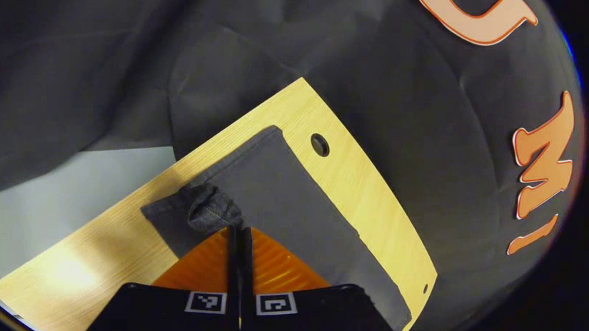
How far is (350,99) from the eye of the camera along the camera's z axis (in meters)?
0.532

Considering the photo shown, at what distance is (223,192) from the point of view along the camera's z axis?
0.283 metres

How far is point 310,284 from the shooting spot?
89 millimetres

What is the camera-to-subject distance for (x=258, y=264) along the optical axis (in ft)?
0.338

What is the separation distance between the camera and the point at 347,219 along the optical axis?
46.5 cm

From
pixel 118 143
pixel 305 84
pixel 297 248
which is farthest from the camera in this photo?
pixel 118 143

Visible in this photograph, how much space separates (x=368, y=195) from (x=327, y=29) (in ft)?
1.472

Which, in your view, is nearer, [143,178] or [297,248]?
[297,248]

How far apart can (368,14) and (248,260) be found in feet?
1.667

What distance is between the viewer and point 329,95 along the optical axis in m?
0.547

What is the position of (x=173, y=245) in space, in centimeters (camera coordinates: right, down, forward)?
(-12.8, 10.8, 21.8)

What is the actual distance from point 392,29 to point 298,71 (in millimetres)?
263

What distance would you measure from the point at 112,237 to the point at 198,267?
172 mm

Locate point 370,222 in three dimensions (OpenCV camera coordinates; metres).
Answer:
(0.193, 0.160, 0.530)

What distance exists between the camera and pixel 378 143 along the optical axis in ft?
1.837

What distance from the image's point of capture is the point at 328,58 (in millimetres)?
472

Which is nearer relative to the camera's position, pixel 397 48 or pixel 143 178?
pixel 397 48

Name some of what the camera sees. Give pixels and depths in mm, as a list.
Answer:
- wooden table [363, 180]: 559 mm
